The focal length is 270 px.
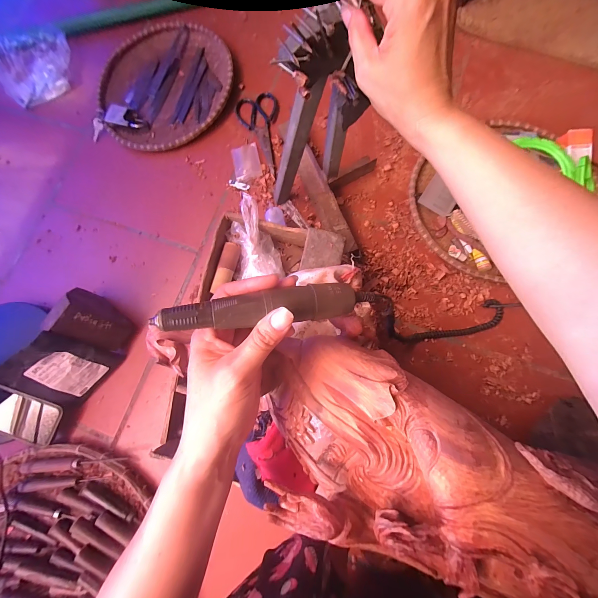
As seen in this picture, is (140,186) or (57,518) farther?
(140,186)

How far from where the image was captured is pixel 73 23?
663mm

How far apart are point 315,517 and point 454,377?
1.289 feet

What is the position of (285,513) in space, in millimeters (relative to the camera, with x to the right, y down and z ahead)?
(-10, 161, 203)

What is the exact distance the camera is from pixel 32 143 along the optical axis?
651 millimetres

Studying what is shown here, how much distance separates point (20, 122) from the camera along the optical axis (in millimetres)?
666

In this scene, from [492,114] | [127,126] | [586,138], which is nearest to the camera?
[586,138]

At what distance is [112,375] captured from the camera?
1.754ft

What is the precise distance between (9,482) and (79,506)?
0.479 ft

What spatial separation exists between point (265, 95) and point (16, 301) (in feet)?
2.343

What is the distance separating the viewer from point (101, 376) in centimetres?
52.5

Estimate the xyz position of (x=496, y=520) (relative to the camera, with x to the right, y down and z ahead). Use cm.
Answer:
(13.8, 15.6, 18.9)

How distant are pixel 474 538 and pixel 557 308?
0.164 metres

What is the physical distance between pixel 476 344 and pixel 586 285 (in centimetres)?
39.3

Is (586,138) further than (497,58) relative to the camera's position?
No

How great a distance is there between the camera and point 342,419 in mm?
225

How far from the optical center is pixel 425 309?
51.4 cm

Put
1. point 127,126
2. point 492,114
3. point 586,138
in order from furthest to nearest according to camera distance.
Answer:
1. point 127,126
2. point 492,114
3. point 586,138

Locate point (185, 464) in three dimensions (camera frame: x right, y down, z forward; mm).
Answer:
(-80, 116, 189)

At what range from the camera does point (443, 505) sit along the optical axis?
19.2 centimetres

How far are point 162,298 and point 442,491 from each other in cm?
55.5

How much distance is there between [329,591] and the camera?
230 millimetres

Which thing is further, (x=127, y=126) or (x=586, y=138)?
(x=127, y=126)
